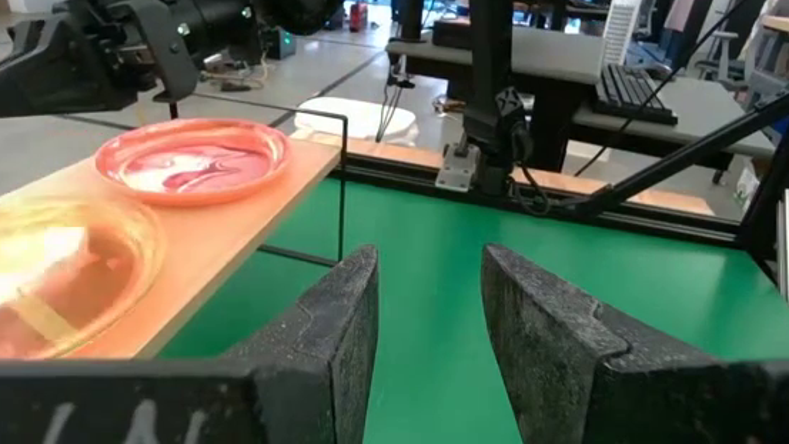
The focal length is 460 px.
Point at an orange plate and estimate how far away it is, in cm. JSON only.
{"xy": [184, 163], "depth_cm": 38.9}
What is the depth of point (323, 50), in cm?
456.8
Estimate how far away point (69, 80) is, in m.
0.270
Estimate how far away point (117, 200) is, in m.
0.341
